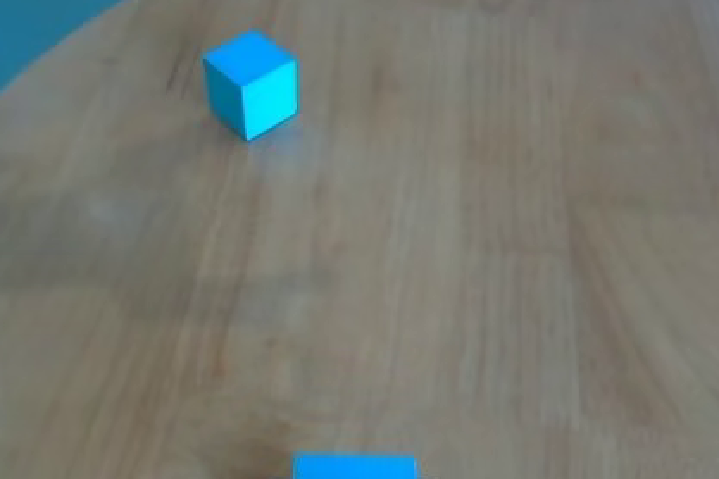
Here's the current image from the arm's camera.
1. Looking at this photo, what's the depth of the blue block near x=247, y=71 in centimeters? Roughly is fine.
30 centimetres.
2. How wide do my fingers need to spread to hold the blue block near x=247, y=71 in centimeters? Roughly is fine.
5 centimetres.
